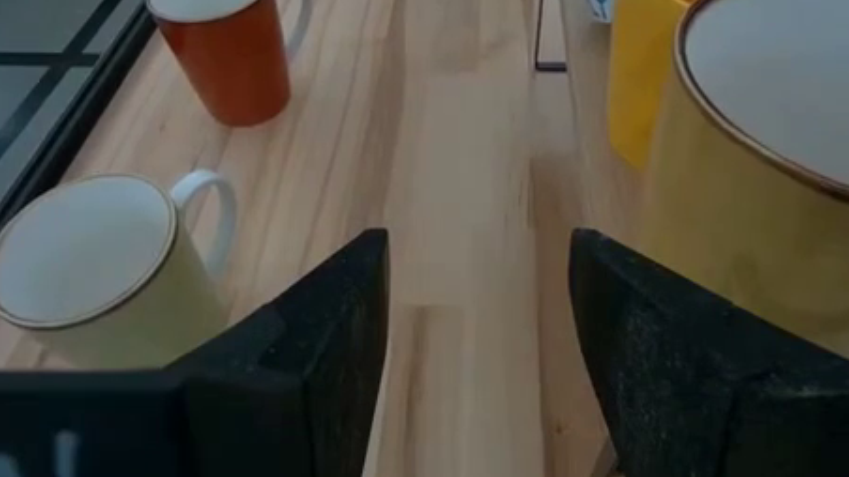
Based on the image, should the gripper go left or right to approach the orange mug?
left

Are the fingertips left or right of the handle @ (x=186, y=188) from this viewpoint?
right

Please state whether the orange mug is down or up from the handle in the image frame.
up

